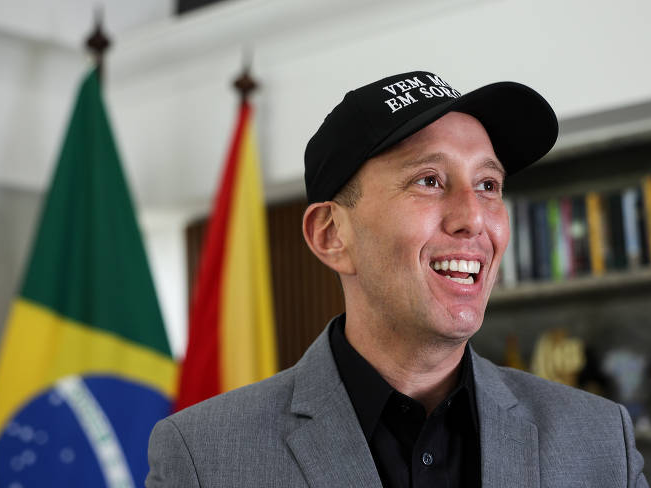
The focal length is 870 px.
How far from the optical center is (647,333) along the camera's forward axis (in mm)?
3155

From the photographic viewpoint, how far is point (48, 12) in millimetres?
3381

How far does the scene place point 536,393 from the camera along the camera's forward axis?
133 cm

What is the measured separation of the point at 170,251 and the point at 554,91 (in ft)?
6.60

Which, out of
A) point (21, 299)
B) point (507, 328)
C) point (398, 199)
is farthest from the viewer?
point (507, 328)

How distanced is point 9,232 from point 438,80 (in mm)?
2506

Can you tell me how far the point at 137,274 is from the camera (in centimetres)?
304

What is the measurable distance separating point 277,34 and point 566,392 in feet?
7.50

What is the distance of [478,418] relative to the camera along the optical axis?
49.5 inches

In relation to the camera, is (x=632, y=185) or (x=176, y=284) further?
(x=176, y=284)

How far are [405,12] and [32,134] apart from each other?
1.53 metres

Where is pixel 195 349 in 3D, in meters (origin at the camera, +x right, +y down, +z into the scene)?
(-0.45, 0.36, 3.00)

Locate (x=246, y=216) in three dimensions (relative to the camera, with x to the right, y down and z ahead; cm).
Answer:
(-29, -10, 316)

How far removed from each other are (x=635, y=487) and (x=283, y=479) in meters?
0.49

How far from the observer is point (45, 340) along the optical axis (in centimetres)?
295

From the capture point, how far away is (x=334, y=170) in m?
1.28

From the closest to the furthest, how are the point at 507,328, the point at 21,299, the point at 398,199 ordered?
1. the point at 398,199
2. the point at 21,299
3. the point at 507,328

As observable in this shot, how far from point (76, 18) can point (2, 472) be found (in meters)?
1.77

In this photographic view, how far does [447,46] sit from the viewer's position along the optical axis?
291 cm

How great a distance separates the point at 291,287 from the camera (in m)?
3.47

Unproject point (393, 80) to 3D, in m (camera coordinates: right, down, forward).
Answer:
(0.10, -0.24, 1.27)

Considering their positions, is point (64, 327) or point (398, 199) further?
point (64, 327)

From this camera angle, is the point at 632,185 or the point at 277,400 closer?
the point at 277,400
